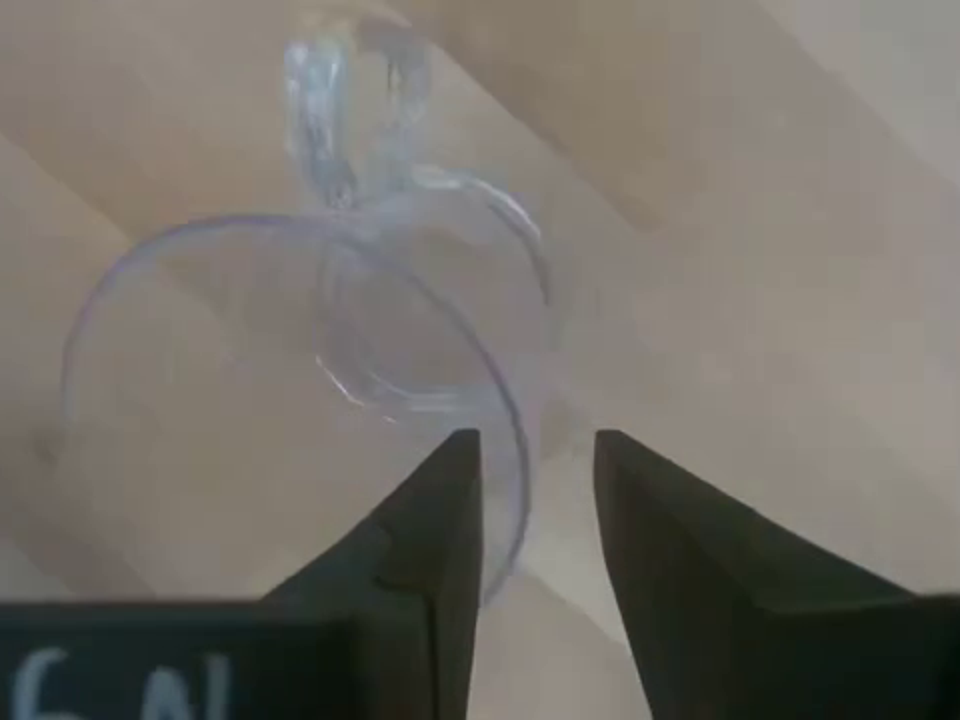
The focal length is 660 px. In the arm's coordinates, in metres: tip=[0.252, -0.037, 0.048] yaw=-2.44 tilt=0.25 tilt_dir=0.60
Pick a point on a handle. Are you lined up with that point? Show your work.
Handle: pixel (345, 101)
Going straight down, the gripper lands at: (576, 351)
Offset right in the picture ≈ -0.058 m
Offset up in the picture ≈ 0.061 m
Picture right, in the arm's axes = (cos(yaw), sin(yaw)) = (cos(-2.44), sin(-2.44)) = (-0.764, -0.645)
Picture up, in the arm's axes = (-sin(yaw), cos(yaw)) = (0.645, -0.764)
Move = offset right * picture right + offset up * picture up = -0.058 * (-0.764, -0.645) + 0.061 * (0.645, -0.764) = (0.084, -0.009) m
Target = tip + move = (0.252, -0.037) + (0.084, -0.009) = (0.336, -0.046) m
Distance to move = sqrt(0.084^2 + (-0.009)^2) = 0.084 m
Lined up (within 0.02 m)? 0.084 >= 0.02, so no
